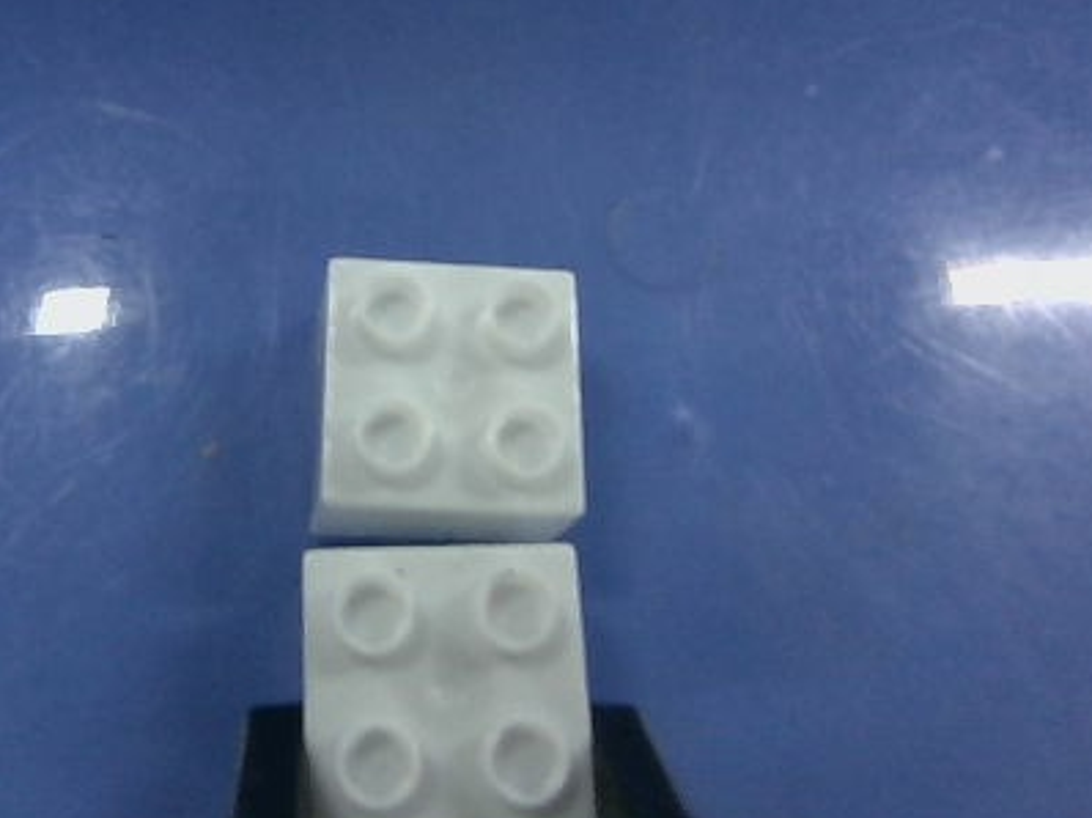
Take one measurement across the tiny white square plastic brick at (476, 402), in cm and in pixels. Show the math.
Physical size ≈ 3.2 cm
Opposite edges: (324, 397), (579, 407)
Apparent size = √((579 − 324)² + (407 − 397)²) = 255 px
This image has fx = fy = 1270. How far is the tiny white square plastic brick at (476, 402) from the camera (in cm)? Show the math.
Distance from the camera = focal length × physical size / apparent size = 1270 × 3.2 / 255 = 15.9 cm
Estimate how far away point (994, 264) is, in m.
0.19
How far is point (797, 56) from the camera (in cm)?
20.2
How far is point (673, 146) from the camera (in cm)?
19.4
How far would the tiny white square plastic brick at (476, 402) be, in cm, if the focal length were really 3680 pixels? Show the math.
Distance from the camera = focal length × physical size / apparent size = 3680 × 3.2 / 255 = 46.2 cm
